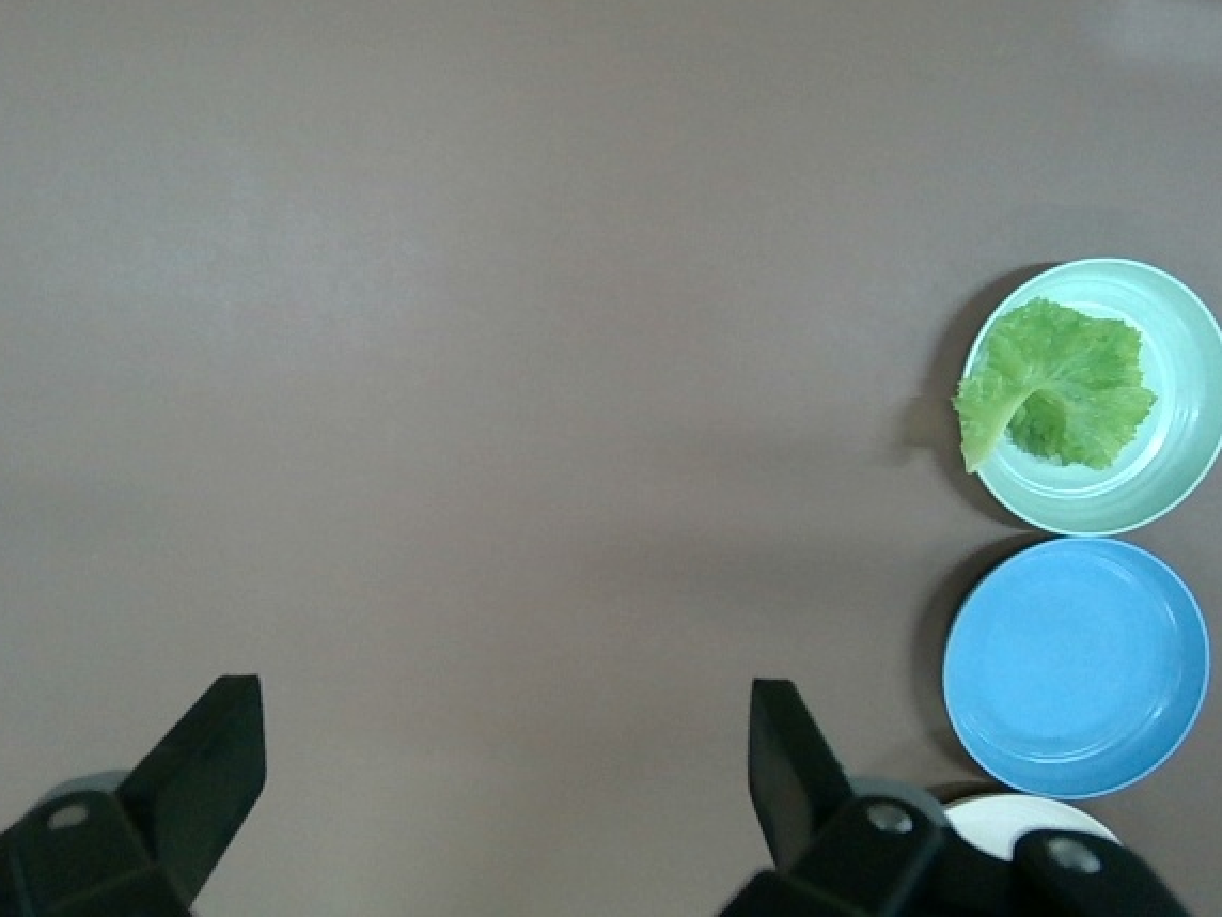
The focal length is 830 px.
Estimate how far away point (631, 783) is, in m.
0.620
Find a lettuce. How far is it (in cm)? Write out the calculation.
Position in the image: (1054, 387)
Endpoints: (1055, 302), (1055, 462)
Apparent size = 462 − 302 = 160 px
True size ≈ 11.6 cm
Distance = focal length × true size / apparent size = 830 × 11.6 / 160 = 60.2 cm
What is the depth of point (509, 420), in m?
0.596
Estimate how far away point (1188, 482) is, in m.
0.591
